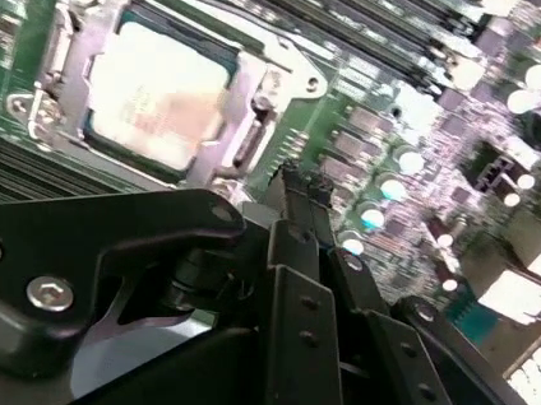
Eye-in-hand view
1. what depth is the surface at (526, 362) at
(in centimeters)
The camera is 18.8cm from the surface at (526, 362).
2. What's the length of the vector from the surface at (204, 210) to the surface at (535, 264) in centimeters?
roughly 13.2cm
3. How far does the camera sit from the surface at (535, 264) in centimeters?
18.1cm, roughly.
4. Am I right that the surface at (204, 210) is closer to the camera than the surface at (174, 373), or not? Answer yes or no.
No.
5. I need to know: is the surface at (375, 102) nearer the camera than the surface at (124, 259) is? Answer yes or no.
No.
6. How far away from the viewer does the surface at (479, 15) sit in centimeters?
About 16.4cm.
